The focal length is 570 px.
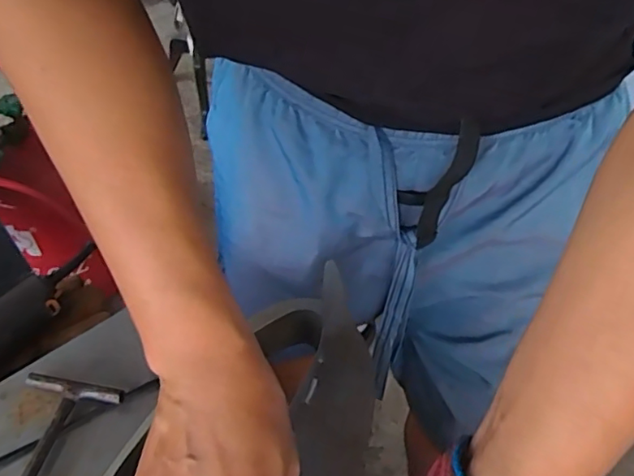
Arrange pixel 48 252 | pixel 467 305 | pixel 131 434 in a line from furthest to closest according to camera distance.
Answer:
pixel 48 252 → pixel 467 305 → pixel 131 434

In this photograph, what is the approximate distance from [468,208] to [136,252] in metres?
0.29

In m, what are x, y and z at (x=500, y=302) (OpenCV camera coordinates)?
(0.165, 0.058, 0.535)

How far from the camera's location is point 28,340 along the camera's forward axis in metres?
0.60

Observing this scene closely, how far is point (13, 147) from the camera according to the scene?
1031 millimetres

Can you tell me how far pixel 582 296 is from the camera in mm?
265

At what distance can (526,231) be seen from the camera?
0.49 meters

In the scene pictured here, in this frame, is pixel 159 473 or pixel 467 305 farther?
pixel 467 305

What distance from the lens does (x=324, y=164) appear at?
0.47m

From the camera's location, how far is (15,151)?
1.07m

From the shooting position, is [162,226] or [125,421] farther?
[125,421]

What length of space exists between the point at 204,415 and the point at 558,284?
18.6 cm

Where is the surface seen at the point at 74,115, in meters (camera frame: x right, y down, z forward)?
(-0.127, -0.064, 0.284)

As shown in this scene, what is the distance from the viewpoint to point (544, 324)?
0.28 meters

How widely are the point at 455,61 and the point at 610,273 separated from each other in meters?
0.13

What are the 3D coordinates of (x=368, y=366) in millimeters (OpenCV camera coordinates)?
(38, 99, 446)

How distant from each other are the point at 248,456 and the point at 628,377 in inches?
6.83

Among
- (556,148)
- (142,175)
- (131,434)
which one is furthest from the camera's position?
(556,148)

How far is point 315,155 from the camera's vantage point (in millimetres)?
466

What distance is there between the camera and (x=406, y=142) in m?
0.45

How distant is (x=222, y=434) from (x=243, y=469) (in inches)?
0.76

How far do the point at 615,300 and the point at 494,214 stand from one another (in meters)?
0.23

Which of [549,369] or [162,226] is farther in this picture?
[162,226]
